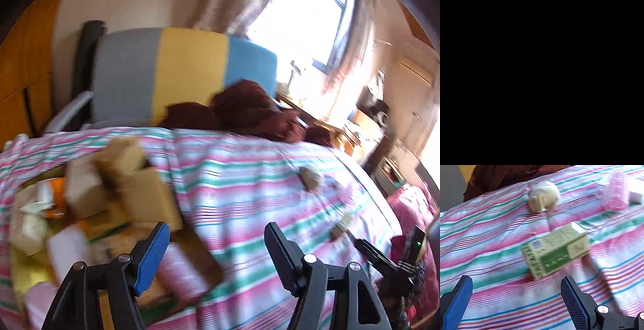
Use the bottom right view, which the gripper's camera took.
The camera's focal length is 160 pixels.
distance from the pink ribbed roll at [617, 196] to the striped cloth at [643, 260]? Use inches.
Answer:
4.2 in
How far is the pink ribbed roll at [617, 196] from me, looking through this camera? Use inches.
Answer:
8.1 in
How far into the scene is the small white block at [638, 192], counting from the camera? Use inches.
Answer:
8.8 in
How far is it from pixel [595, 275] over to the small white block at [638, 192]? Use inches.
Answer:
7.1 in
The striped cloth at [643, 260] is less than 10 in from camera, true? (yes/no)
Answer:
Yes
